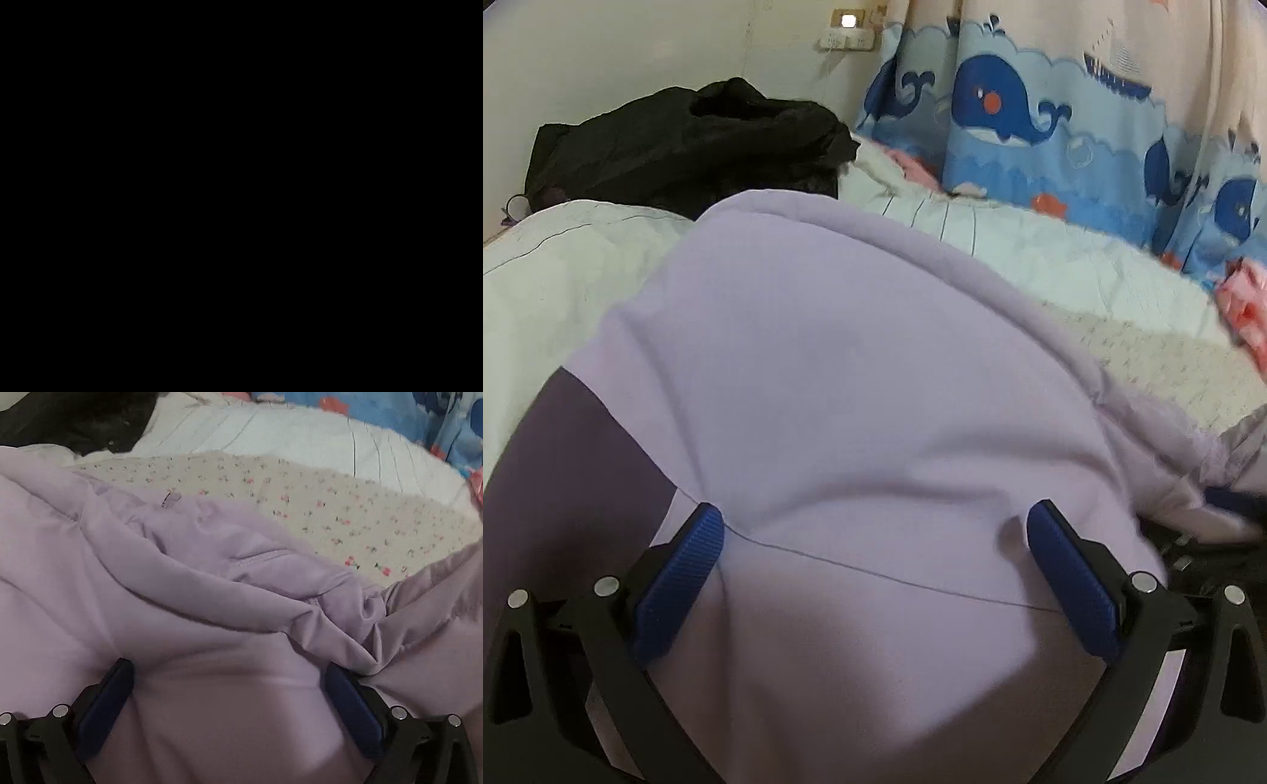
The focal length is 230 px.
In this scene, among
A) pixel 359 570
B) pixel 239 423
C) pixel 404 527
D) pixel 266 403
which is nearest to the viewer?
pixel 359 570

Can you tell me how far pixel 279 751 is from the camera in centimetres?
7.6

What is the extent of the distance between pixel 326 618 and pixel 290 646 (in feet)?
0.07

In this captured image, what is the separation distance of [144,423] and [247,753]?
617 millimetres

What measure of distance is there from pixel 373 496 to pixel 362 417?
48.1 cm

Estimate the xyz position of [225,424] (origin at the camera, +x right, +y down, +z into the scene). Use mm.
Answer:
(-29, -360, 420)

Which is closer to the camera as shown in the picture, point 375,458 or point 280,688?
point 280,688

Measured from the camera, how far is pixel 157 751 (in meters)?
0.08

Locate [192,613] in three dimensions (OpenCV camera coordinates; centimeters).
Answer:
(-2.3, 1.2, 10.7)

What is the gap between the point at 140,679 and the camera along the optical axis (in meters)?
0.10

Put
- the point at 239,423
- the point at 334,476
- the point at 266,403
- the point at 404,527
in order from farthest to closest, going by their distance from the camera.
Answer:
1. the point at 266,403
2. the point at 239,423
3. the point at 334,476
4. the point at 404,527

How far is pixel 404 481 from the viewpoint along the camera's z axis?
34.4 centimetres

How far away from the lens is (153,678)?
10.3 centimetres

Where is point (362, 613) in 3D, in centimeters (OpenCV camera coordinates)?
(5.9, 1.2, 10.2)

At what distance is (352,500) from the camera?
0.29 m

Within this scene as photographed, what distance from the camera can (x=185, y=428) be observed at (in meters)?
0.43

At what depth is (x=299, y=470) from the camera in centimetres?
33.0

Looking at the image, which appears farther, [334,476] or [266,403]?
[266,403]

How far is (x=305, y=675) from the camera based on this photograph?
9.9 cm

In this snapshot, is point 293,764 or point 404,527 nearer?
point 293,764

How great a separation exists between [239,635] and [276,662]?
2.1 cm

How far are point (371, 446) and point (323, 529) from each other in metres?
0.34

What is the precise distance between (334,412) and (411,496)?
412mm
